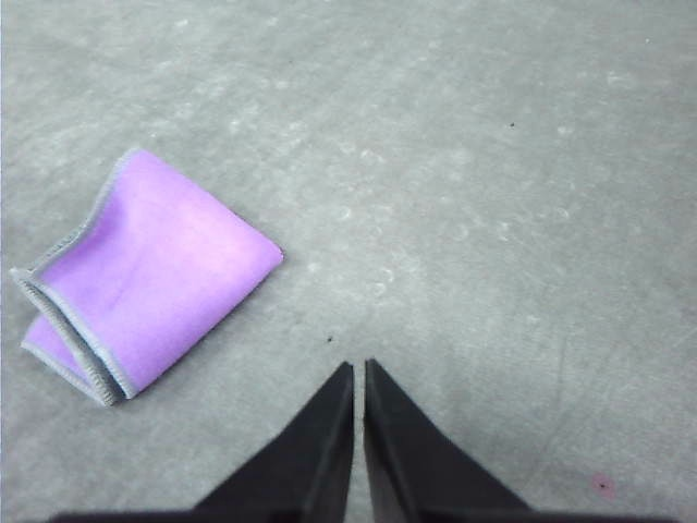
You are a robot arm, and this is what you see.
Query: What distance separates point (16, 505) from the camera?
Result: 0.248 m
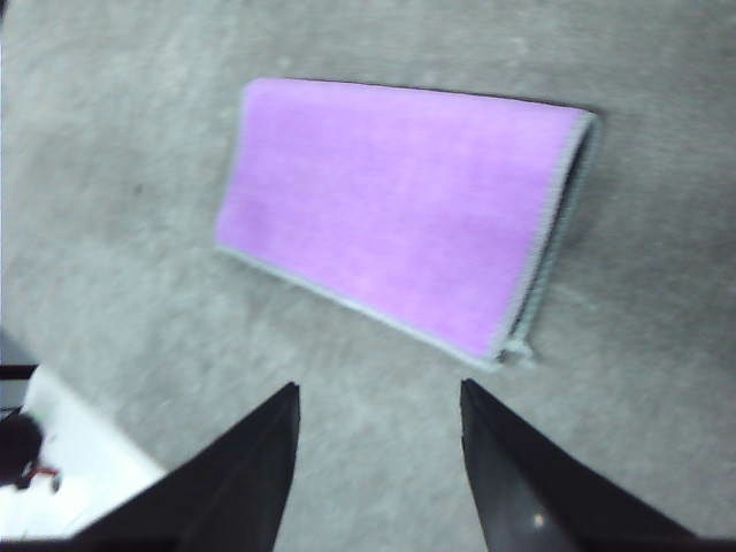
Query: What distance separates point (580, 510) from the camera?
Result: 0.072 m
